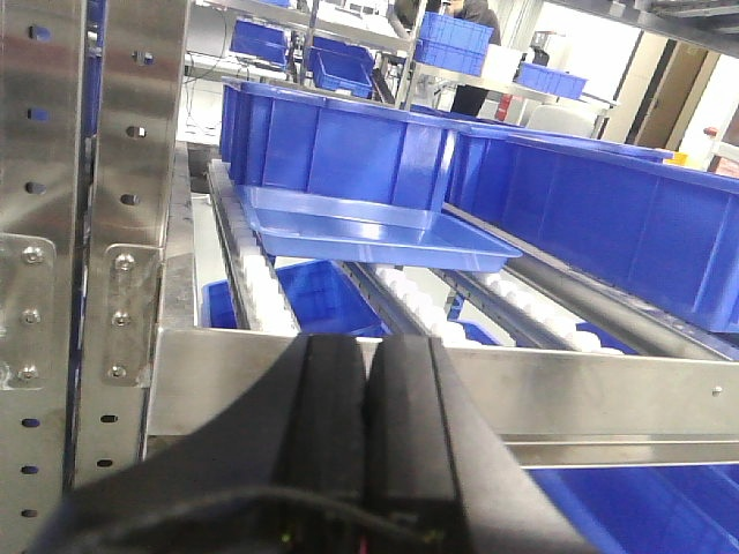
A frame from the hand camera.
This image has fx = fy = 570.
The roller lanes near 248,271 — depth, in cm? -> ~55.1 centimeters
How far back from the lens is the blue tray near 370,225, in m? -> ~0.849 meters
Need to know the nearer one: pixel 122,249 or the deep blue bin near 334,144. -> pixel 122,249
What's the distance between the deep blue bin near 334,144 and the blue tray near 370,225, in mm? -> ~134 millimeters
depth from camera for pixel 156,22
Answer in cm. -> ~34.3 centimeters
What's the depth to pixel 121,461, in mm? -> ~430 millimeters
